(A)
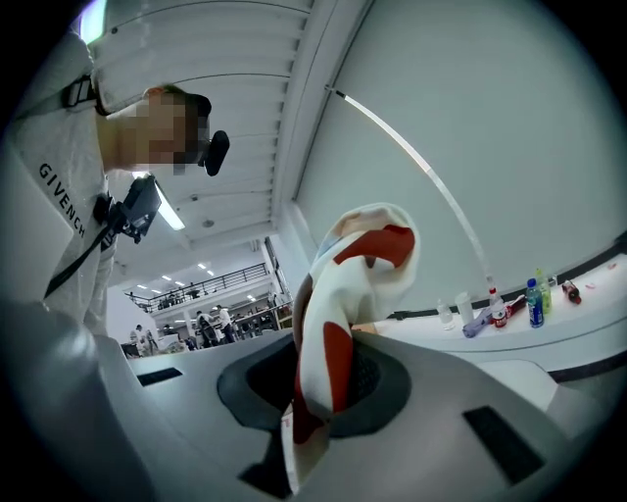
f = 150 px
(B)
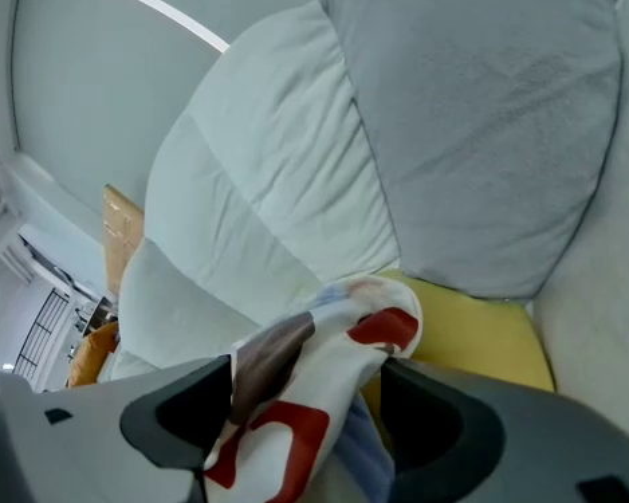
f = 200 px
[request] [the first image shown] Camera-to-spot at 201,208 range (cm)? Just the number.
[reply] 228
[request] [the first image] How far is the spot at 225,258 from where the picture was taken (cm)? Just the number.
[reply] 521
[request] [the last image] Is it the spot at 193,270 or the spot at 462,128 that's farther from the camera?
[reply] spot at 193,270
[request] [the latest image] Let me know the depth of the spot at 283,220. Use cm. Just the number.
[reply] 23
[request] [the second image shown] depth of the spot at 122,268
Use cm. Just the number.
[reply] 149
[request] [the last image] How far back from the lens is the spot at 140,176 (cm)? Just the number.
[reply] 106
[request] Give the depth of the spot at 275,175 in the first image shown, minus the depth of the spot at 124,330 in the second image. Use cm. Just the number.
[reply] 208
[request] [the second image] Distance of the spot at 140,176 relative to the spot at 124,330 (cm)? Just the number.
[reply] 131
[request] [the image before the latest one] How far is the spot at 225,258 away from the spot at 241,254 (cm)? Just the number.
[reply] 64
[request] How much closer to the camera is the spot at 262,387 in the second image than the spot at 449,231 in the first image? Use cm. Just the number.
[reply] 67
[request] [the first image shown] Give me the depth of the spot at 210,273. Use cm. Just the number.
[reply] 527
